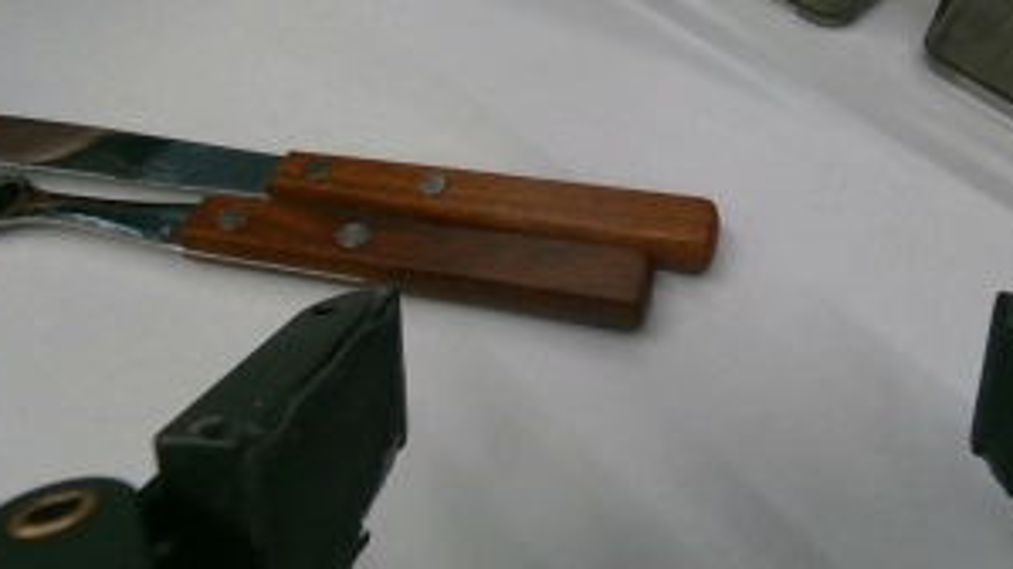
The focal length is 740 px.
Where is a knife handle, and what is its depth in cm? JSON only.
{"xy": [564, 279], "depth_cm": 14.6}
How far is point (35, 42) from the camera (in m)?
0.20
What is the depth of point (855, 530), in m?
0.12
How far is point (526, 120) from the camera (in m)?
0.19
